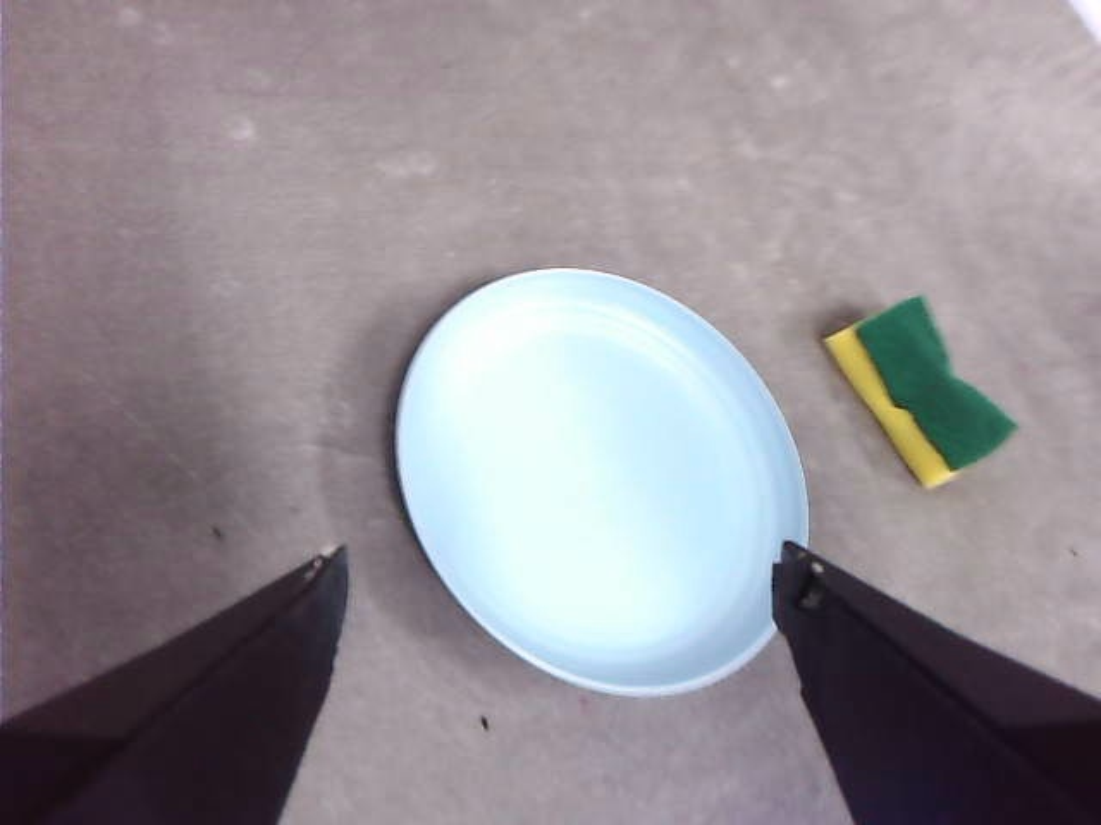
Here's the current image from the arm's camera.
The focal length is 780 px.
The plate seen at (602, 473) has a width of 20 cm.
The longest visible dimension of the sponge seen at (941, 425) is 10 cm.
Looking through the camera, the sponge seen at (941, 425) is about 44 cm away.
